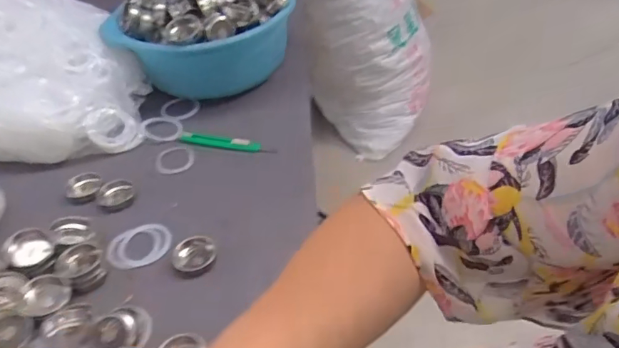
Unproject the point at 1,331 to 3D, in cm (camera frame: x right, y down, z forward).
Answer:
(-29.9, 15.3, 47.3)

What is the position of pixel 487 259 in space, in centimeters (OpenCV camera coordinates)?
(10.2, 4.9, 27.9)

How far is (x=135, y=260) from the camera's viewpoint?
54.1 centimetres

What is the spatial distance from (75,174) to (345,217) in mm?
498

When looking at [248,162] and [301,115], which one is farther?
[301,115]

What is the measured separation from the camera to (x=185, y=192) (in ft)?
2.091

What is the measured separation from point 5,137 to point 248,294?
1.307 ft

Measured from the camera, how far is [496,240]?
27.1 centimetres

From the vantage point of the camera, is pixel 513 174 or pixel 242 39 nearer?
pixel 513 174

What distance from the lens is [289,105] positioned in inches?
59.53

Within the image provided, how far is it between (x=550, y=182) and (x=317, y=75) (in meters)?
1.282

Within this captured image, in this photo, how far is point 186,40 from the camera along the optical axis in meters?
0.671

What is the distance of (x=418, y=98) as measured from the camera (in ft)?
5.537

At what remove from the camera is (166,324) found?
516 millimetres

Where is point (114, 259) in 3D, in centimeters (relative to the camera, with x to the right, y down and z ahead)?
(-22.1, 9.6, 55.0)

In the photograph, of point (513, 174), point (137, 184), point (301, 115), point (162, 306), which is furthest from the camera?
point (301, 115)

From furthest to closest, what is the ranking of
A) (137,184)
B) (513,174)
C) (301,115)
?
(301,115) → (137,184) → (513,174)

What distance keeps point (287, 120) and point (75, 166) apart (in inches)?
36.25

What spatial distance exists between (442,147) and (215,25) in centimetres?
46.8

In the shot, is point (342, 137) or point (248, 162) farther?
point (342, 137)

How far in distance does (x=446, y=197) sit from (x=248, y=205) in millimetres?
407

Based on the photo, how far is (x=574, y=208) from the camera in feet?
0.806

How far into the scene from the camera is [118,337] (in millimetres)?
453
